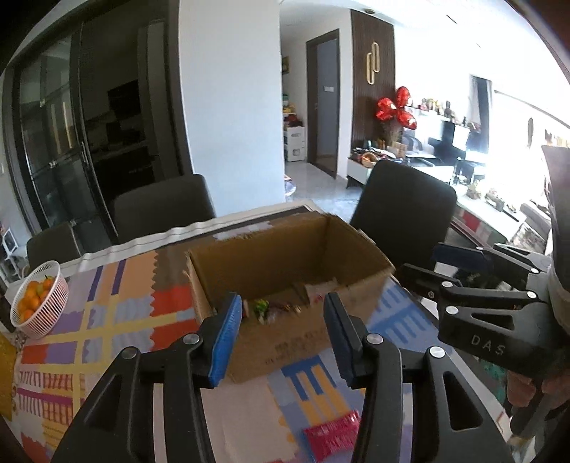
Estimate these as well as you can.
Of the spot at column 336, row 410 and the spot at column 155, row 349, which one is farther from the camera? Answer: Seen from the camera, of the spot at column 155, row 349 and the spot at column 336, row 410 the further one is the spot at column 155, row 349.
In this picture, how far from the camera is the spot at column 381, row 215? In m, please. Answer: In camera coordinates, the spot at column 381, row 215 has a depth of 0.767 m.
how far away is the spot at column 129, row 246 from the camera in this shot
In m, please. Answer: The camera depth at the spot at column 129, row 246 is 0.549 m.
